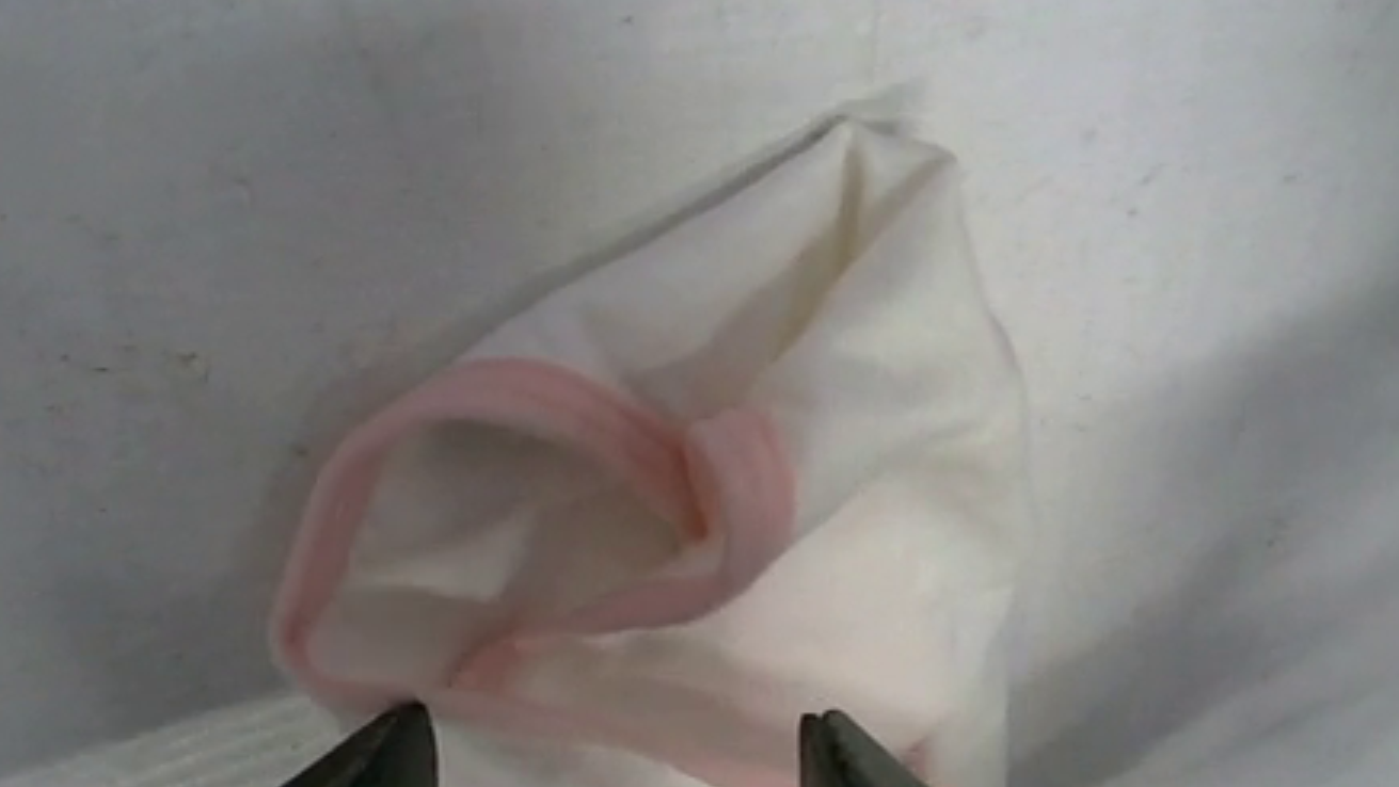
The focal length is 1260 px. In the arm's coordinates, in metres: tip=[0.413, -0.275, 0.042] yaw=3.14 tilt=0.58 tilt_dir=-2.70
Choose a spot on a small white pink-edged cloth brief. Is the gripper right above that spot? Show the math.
Small white pink-edged cloth brief: at (709, 507)
Where the gripper would land: (546, 637)
Offset right in the image ≈ 0.020 m
Offset up in the image ≈ 0.017 m
Image right, in the arm's axes = (cos(yaw), sin(yaw)) = (cos(3.14), sin(3.14)) = (-1.000, 0.002)
Image up, in the arm's axes = (-sin(yaw), cos(yaw)) = (-0.002, -1.000)
Move = offset right * image right + offset up * image up = 0.020 * (-1.000, 0.002) + 0.017 * (-0.002, -1.000) = (-0.020, -0.017) m
Goal = tip + move = (0.413, -0.275) + (-0.020, -0.017) = (0.393, -0.292) m
Distance to move = sqrt((-0.020)^2 + (-0.017)^2) = 0.026 m
Lined up (within 0.02 m)? 0.026 >= 0.02, so no
